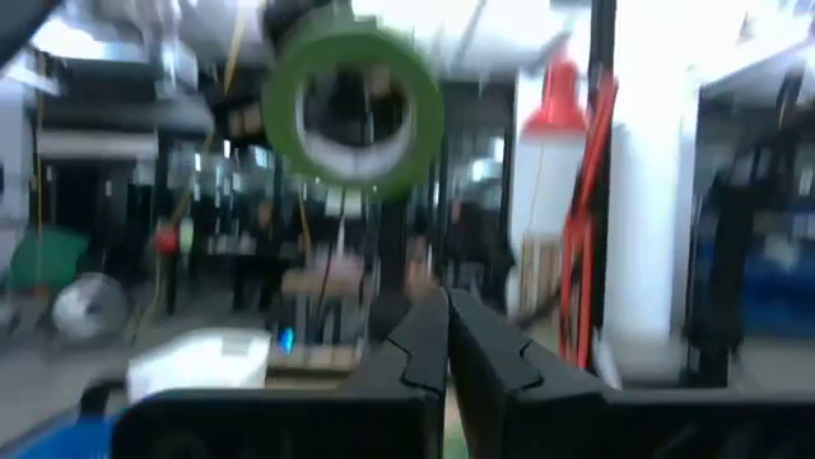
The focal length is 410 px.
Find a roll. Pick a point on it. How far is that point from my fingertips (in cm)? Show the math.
Where the fingertips would meet: at (448, 305), depth ≈ 11.0 cm
Roll: at (377, 170), depth ≈ 29.7 cm
Ahead = object depth − fingertip depth = 29.7 − 11.0 = 18.7 cm
Right of the fingertips ≈ -3.4 cm
Down from the fingertips ≈ -6.5 cm
Straight-line distance = √(ahead² + right² + down²) = √(18.7² + (-3.4)² + (-6.5)²) = 20.1 cm
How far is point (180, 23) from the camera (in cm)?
418.3
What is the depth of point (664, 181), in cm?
401.2
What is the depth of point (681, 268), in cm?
459.4
